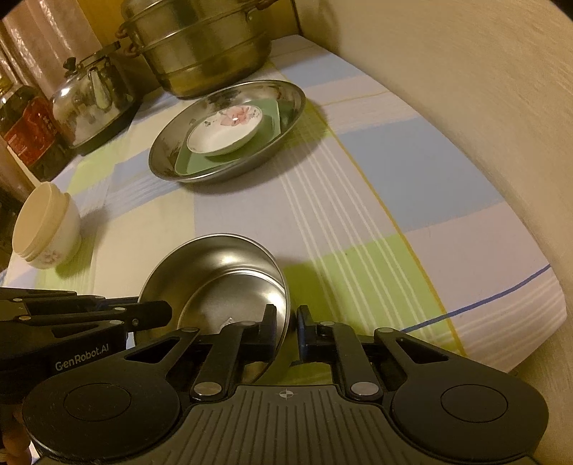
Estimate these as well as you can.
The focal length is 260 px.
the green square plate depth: 322 mm.
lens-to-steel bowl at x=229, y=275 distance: 184 mm.
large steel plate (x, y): x=286, y=96
